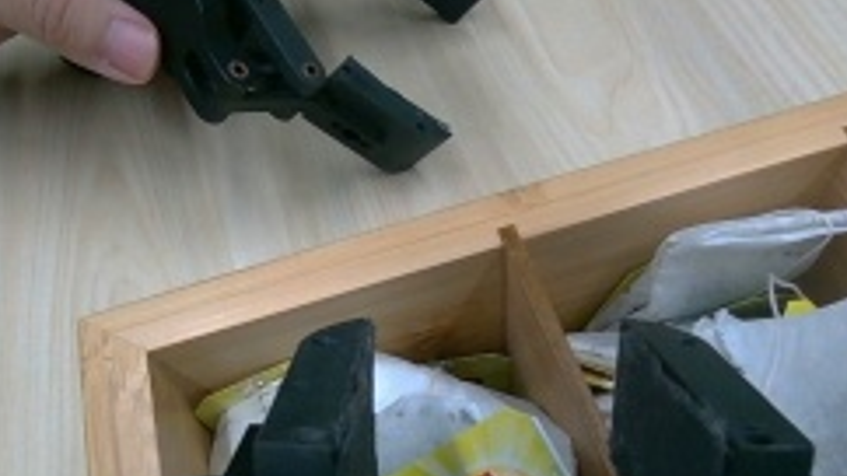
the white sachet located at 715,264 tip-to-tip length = 4.7 centimetres
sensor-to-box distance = 14.4 centimetres
